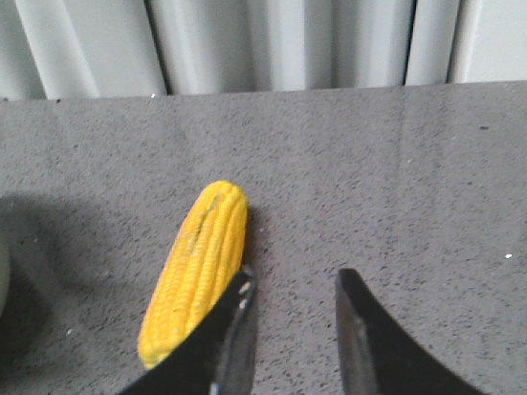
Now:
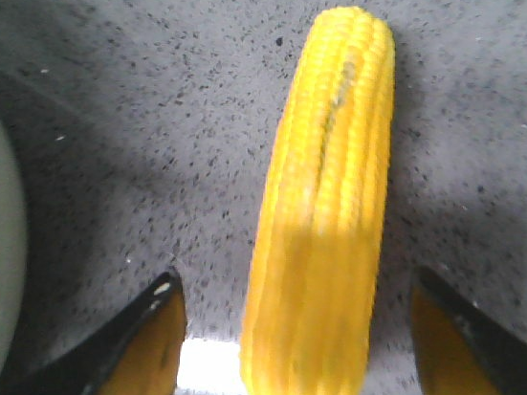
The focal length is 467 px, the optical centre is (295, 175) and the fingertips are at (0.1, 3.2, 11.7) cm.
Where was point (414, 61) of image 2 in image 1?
[263, 220]
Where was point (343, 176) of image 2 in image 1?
[211, 235]
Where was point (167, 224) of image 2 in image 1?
[100, 309]
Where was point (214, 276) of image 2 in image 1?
[129, 336]
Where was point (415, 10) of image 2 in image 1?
[263, 199]
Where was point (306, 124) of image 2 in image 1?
[192, 219]
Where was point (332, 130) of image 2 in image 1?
[206, 218]
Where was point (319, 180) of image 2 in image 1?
[197, 236]
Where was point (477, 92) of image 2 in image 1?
[298, 229]
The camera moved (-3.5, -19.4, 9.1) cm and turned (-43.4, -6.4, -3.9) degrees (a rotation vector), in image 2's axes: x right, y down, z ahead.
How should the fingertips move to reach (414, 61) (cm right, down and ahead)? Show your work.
In image 1: (263, 220)
Lens distortion: small
With the camera's turn undone = (263, 220) rotated by (43.4, 6.4, 3.9) degrees = (328, -189)
Shift in y = -189 - 61 = -250 px
Pixels from centre = -189 - 175 = -364 px
Depth = (focal length · move down - pixels from centre · move ahead) / shift = (467 · (-19.4) - (-364) · 9.1) / (-250) = (-9059.8 - (-3312.4)) / (-250) = -5747.4 / (-250) = 23.0 cm
Right of the camera = (x - centre x) · depth / focal length = (414 - 295) · 23.0 / 467 = 5.9 cm
Down from the camera = (y - centre y) · depth / focal length = (61 - 175) · 23.0 / 467 = -5.6 cm
From the fingertips = (right, down, depth) - fingertips = (5.9, -5.6, 23.0) - (0.1, 3.2, 11.7) = (5.8, -8.8, 11.3) cm
Would the fingertips close on that exact spot? no
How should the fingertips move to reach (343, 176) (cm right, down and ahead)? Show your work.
In image 1: (211, 235)
Lens distortion: small
With the camera's turn undone = (211, 235) rotated by (43.4, 6.4, 3.9) degrees = (263, -169)
Shift in y = -169 - 176 = -345 px
Pixels from centre = -169 - 175 = -344 px
Depth = (focal length · move down - pixels from centre · move ahead) / shift = (467 · (-19.4) - (-344) · 9.1) / (-345) = (-9059.8 - (-3130.4)) / (-345) = -5929.4 / (-345) = 17.2 cm
Right of the camera = (x - centre x) · depth / focal length = (343 - 295) · 17.2 / 467 = 1.8 cm
Down from the camera = (y - centre y) · depth / focal length = (176 - 175) · 17.2 / 467 = 0.0 cm
From the fingertips = (right, down, depth) - fingertips = (1.8, 0.0, 17.2) - (0.1, 3.2, 11.7) = (1.7, -3.2, 5.5) cm
Would the fingertips close on that exact spot? no
